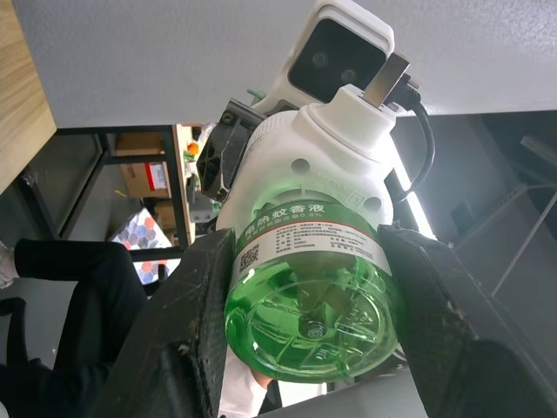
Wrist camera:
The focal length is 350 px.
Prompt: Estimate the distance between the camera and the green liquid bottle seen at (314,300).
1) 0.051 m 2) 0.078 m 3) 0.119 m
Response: 2

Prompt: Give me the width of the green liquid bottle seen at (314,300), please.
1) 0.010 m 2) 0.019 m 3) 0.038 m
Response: 3

